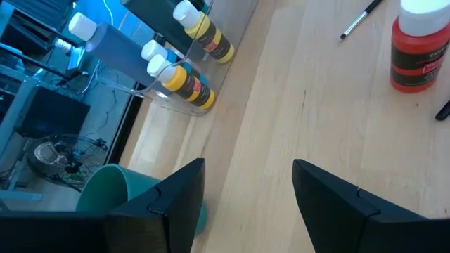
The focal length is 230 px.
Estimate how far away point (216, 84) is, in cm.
34.5
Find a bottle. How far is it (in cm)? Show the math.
Location: (195, 22)
Edge pixels: (196, 39), (212, 23)
Size in pixels = sqrt((212 - 196)**2 + (39 - 23)**2) = 23 px
Real size ~ 3.1 cm
Depth = focal length * real size / size in pixels = 230 * 3.1 / 23 = 31.0 cm
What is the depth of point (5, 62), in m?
2.53
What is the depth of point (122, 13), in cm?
281.8
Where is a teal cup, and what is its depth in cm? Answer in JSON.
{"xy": [116, 183], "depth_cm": 23.0}
